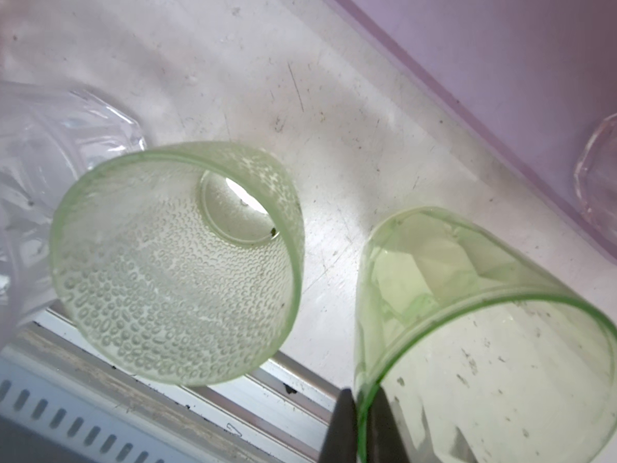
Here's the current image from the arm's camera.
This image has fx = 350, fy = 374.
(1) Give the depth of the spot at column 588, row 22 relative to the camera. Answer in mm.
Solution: About 135 mm from the camera.
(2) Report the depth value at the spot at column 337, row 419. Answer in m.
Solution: Its depth is about 0.083 m.
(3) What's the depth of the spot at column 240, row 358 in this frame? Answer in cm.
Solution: Somewhere near 12.5 cm.
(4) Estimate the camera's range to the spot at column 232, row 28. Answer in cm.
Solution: Its depth is about 15.6 cm.
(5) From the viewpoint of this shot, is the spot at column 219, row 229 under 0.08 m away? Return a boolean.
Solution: false
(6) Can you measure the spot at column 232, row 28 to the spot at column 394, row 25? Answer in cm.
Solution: Roughly 7.1 cm in a straight line.
